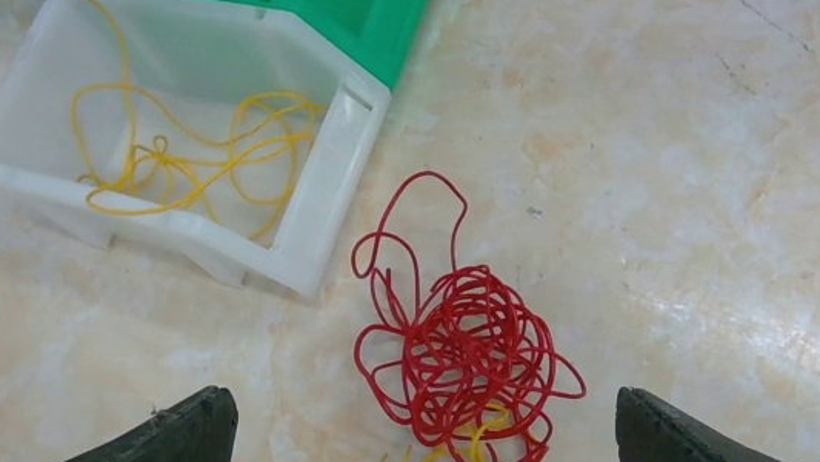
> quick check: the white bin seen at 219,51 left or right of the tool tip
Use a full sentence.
Horizontally, the white bin seen at 219,51 is offset from the gripper to the left.
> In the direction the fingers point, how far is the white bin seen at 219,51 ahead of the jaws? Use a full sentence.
Projected onto the approach axis, the distance from the fingertips to the white bin seen at 219,51 comes to 25.4 centimeters.
